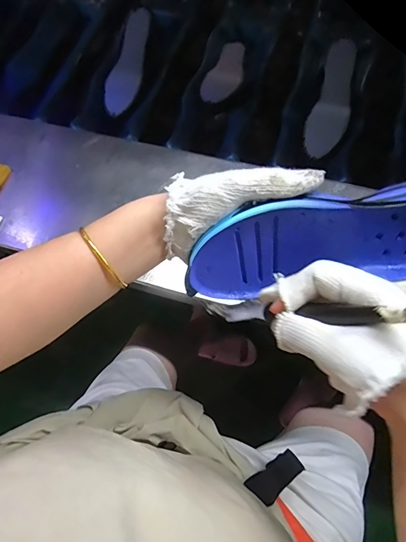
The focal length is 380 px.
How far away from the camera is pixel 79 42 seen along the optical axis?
0.849m

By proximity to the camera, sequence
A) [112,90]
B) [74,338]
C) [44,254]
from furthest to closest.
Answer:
[74,338] → [112,90] → [44,254]

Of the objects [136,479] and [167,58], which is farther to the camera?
[167,58]

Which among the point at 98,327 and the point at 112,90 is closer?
the point at 112,90

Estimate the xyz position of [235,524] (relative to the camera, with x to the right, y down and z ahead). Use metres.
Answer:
(0.020, 0.160, 0.242)

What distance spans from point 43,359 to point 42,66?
778mm

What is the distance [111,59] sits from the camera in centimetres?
76.0

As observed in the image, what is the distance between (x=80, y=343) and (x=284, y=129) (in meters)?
0.845

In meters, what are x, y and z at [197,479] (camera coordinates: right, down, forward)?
(-0.004, 0.148, 0.273)

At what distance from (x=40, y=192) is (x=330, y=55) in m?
0.549

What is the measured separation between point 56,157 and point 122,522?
587mm

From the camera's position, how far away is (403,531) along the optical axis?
250 millimetres

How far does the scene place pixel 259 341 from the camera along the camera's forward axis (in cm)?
117.2

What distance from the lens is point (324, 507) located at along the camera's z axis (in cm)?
47.7

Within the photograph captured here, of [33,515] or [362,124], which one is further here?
[362,124]

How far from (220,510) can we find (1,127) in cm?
70.7

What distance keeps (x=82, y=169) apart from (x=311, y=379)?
0.862 m

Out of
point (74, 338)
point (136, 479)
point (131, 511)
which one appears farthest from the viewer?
point (74, 338)

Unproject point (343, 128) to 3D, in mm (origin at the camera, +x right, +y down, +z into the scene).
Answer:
(243, -247, 664)

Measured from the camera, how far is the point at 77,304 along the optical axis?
0.314 m

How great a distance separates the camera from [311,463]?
0.531m

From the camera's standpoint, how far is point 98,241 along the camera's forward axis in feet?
1.012

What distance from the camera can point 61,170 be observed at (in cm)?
63.5
